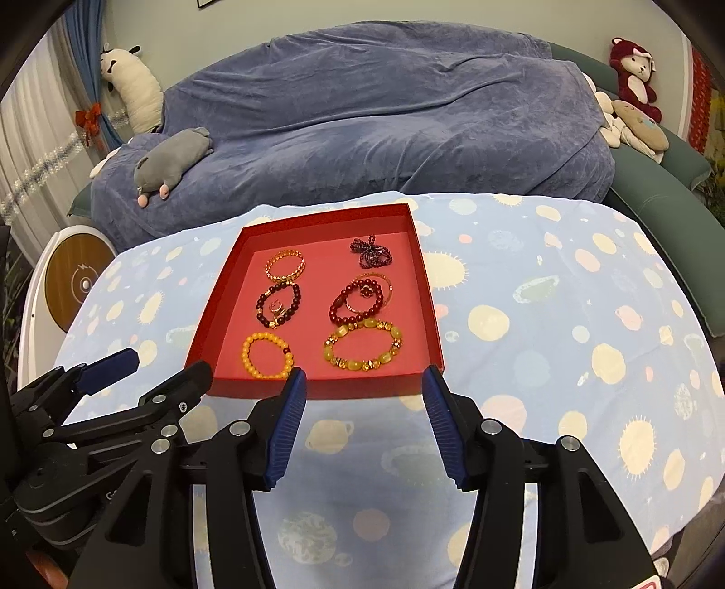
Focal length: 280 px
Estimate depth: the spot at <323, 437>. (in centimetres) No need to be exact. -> Depth: 23 cm.
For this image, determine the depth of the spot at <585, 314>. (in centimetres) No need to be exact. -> Estimated at 26 cm.
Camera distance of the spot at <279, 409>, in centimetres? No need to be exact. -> Its depth is about 9 cm.
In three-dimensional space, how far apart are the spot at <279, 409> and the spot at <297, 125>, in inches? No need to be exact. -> Roughly 50 in in a straight line.
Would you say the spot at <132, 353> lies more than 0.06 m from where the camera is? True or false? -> True
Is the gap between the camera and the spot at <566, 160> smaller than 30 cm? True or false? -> False
